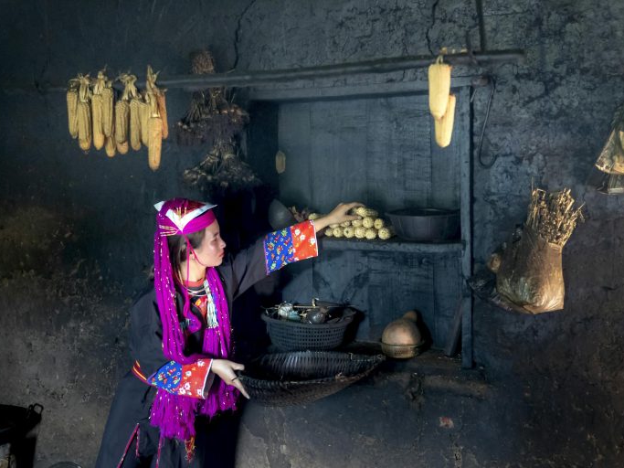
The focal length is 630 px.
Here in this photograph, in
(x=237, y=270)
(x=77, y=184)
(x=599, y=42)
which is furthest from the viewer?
(x=77, y=184)

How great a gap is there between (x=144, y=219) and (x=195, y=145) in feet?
2.28

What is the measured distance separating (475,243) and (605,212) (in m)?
0.69

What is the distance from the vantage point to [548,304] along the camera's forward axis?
315 centimetres

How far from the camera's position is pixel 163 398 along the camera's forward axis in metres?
3.38

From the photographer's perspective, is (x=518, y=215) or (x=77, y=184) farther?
(x=77, y=184)

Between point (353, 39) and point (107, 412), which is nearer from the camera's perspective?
point (353, 39)

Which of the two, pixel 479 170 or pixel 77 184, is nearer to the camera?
pixel 479 170

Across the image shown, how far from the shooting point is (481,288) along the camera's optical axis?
3407 mm

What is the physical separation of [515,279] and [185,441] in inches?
76.8

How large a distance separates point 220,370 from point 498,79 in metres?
2.13

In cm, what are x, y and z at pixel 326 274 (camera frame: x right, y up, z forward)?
(10, -29, 444)

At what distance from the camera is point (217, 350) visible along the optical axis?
361cm

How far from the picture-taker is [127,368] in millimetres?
4698

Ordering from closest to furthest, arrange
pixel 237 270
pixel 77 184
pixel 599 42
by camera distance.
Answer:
pixel 599 42 → pixel 237 270 → pixel 77 184

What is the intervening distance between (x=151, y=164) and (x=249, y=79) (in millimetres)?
899

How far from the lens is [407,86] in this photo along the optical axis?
12.0 feet

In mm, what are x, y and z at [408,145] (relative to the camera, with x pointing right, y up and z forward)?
(624, 568, 4071)

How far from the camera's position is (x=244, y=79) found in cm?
323

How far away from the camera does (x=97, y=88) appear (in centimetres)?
368

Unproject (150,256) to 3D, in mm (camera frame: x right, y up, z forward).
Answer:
(-1163, -161, 4557)

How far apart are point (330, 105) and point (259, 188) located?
74 centimetres

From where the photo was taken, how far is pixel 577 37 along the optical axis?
321 cm
